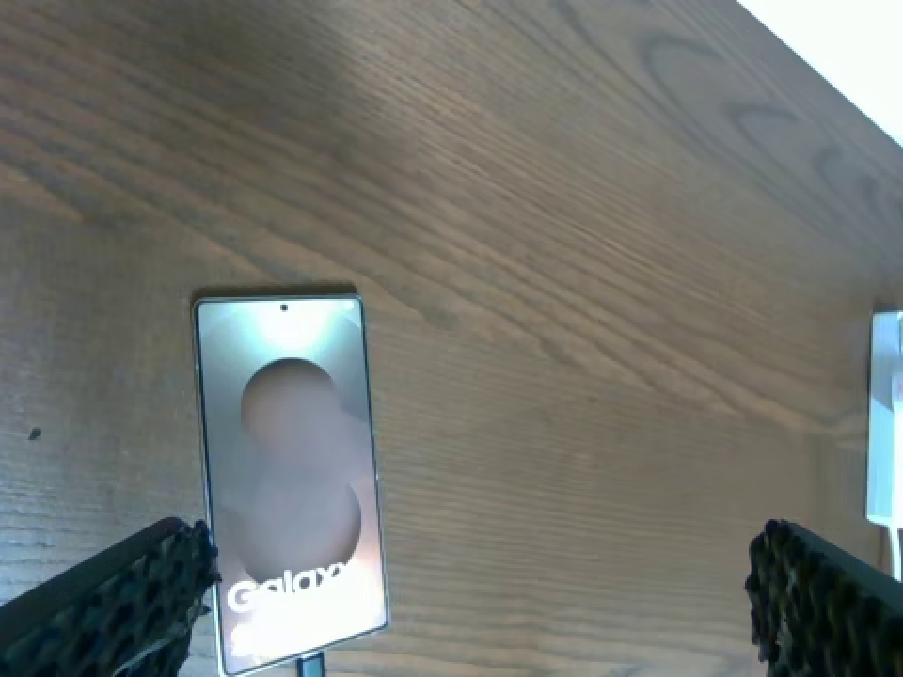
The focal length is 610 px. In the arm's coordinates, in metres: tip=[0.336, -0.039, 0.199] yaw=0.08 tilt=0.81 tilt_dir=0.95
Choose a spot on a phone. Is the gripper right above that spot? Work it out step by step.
Phone: at (283, 363)
Spot straight below the gripper: (210, 466)
Offset right in the picture ≈ 0.027 m
Offset up in the picture ≈ 0.046 m
Picture right, in the arm's axes = (cos(yaw), sin(yaw)) = (cos(0.08), sin(0.08)) = (0.997, 0.080)
Picture up, in the arm's axes = (-sin(yaw), cos(yaw)) = (-0.080, 0.997)
Move = offset right * picture right + offset up * picture up = 0.027 * (0.997, 0.080) + 0.046 * (-0.080, 0.997) = (0.023, 0.048) m
New position = tip + move = (0.336, -0.039) + (0.023, 0.048) = (0.359, 0.009) m
Distance to move = sqrt(0.023^2 + 0.048^2) = 0.053 m
Lined up (within 0.02 m)? 0.053 >= 0.02, so no
